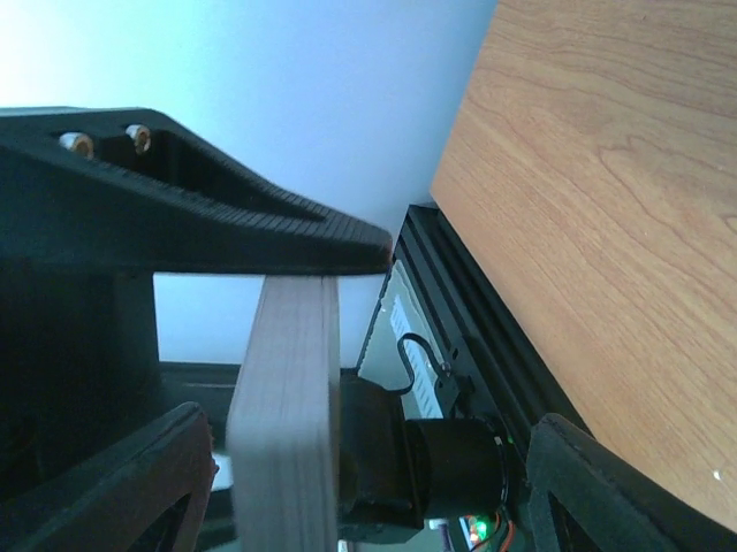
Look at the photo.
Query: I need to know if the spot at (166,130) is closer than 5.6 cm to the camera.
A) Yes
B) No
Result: B
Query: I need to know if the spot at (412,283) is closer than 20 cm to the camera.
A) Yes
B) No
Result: B
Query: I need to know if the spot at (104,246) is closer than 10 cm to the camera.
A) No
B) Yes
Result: B
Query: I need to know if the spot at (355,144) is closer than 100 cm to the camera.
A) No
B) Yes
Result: B
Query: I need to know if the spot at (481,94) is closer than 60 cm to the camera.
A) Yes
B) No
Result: A
